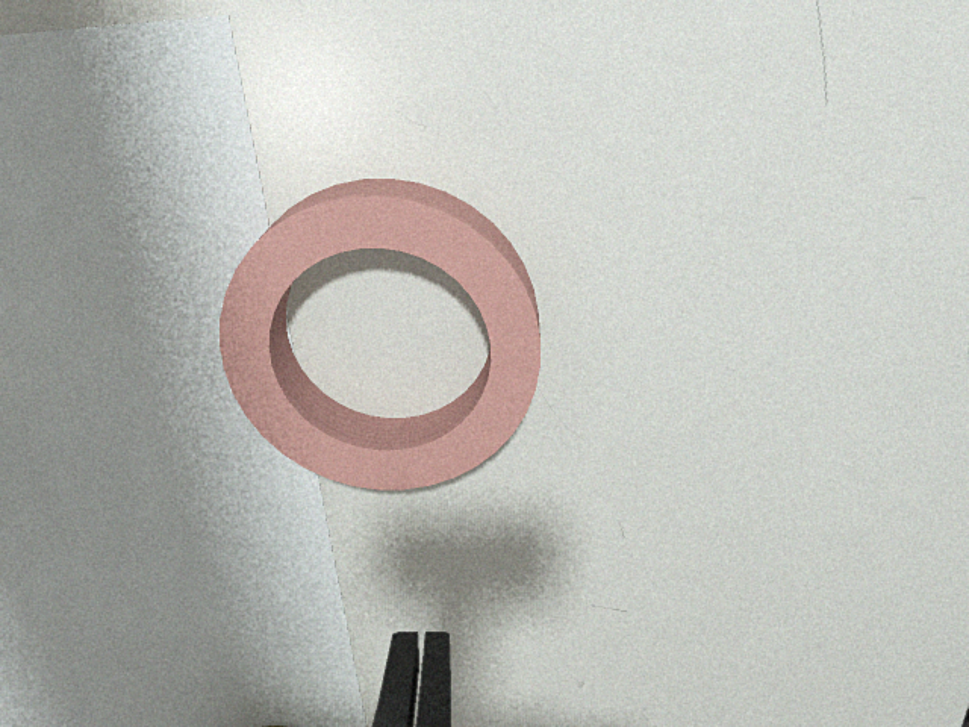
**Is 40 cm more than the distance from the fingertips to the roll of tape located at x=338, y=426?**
yes

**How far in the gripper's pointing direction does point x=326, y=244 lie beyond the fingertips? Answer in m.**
0.173 m

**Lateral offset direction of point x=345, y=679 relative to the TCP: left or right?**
left

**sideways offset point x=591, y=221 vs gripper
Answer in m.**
right: 0.044 m

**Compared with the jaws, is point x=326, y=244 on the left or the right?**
left

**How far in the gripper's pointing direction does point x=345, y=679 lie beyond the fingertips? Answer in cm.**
19.8 cm

